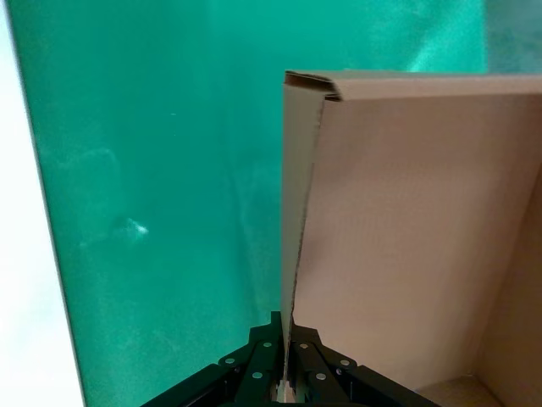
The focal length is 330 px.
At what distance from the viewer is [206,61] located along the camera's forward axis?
0.266m

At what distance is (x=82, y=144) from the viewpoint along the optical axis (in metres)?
0.216

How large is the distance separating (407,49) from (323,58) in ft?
0.507

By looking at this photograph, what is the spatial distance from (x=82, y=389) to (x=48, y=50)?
22.0cm

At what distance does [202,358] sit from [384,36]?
399 mm

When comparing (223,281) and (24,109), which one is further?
(223,281)

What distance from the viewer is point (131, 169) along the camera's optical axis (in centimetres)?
23.5

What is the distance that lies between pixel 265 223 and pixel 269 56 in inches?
6.00

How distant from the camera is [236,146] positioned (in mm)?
285

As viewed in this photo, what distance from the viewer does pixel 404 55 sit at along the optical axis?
42.0 cm

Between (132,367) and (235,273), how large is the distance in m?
0.104

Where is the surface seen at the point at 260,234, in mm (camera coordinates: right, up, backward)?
(-11, -26, -302)

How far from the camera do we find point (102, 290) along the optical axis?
0.742 ft

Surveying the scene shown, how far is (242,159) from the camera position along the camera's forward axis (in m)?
0.289

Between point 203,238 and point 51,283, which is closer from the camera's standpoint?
point 51,283

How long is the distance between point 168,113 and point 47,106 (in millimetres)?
77

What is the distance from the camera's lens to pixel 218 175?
27.6 centimetres

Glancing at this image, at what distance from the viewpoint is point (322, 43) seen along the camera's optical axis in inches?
13.35

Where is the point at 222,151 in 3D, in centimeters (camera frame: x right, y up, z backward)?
(-4.2, 4.5, -27.7)

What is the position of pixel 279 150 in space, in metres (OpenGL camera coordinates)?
(0.006, 0.051, -0.311)
